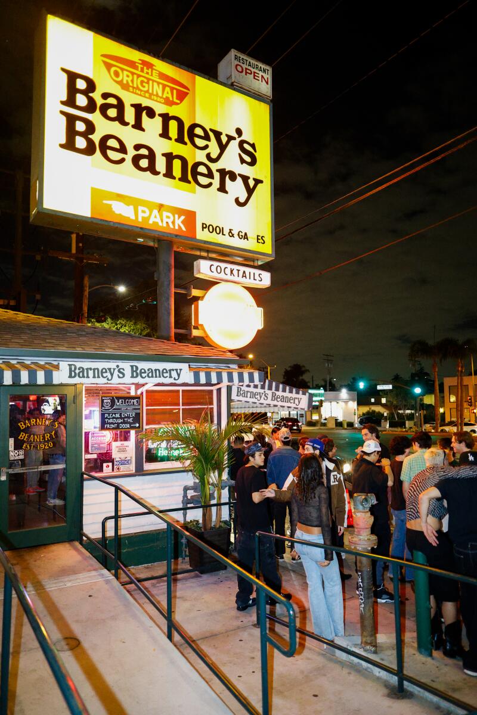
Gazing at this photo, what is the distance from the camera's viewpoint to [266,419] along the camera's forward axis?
9.34m

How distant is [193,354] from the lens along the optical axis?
8.43 meters

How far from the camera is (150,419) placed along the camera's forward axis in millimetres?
8852

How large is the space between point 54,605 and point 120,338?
15.4 ft

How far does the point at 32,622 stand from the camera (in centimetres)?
263

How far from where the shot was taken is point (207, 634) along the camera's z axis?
5.43 metres

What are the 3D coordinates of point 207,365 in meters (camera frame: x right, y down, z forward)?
(-0.54, 0.14, 8.56)

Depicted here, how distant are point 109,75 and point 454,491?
30.2ft

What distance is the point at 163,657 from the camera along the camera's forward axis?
4.26m

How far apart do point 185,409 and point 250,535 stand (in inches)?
144

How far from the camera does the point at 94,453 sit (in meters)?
8.16

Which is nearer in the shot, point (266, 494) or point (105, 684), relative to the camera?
point (105, 684)

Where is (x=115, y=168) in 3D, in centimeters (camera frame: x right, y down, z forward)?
(-226, -349, 916)

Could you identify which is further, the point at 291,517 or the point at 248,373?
the point at 248,373

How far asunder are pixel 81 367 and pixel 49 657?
512cm

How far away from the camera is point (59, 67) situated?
8789 mm

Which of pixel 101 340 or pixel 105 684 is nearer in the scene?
pixel 105 684

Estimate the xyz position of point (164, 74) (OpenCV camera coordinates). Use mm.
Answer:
(-1503, -5727, 10047)

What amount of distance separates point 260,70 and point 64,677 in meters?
12.8

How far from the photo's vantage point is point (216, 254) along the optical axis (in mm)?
10742

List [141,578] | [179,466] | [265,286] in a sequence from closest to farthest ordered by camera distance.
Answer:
[141,578]
[179,466]
[265,286]

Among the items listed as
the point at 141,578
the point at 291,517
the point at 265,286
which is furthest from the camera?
the point at 265,286

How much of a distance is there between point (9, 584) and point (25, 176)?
18.6 metres
